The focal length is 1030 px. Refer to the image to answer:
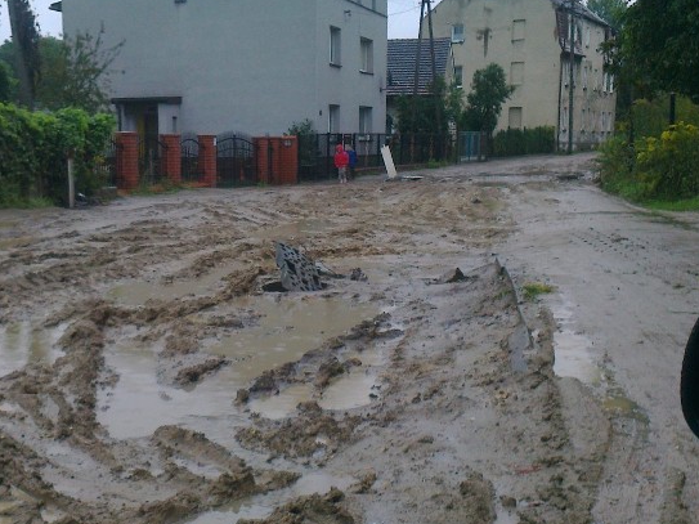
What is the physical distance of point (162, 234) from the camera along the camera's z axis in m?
17.0

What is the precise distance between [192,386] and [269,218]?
14.1 meters

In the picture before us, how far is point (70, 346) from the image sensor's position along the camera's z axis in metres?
8.46

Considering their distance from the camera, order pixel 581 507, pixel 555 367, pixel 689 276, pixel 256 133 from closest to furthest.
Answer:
1. pixel 581 507
2. pixel 555 367
3. pixel 689 276
4. pixel 256 133

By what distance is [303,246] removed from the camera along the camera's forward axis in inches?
638

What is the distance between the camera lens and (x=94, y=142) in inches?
981

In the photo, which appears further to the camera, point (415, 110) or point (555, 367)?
point (415, 110)

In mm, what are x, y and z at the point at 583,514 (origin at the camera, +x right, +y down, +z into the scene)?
(1032, 1114, 4562)

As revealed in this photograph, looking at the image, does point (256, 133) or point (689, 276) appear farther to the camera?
point (256, 133)

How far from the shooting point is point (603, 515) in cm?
455

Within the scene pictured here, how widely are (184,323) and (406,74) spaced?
54.4 metres

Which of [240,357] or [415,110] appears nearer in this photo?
[240,357]

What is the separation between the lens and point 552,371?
703 centimetres

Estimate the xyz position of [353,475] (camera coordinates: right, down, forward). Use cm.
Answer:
(2, 110, 527)

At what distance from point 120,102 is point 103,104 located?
5.67m

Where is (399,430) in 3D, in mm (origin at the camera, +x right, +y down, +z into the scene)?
(293, 987, 5996)

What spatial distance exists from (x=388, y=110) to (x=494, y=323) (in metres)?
48.5

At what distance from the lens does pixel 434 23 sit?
74431 mm

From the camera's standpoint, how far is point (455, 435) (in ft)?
19.1

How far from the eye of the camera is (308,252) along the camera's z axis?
15.4 m

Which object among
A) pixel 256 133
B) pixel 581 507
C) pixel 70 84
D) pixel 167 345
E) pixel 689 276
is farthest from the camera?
pixel 256 133

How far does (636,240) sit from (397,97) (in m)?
41.2

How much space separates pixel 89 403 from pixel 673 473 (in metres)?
3.68
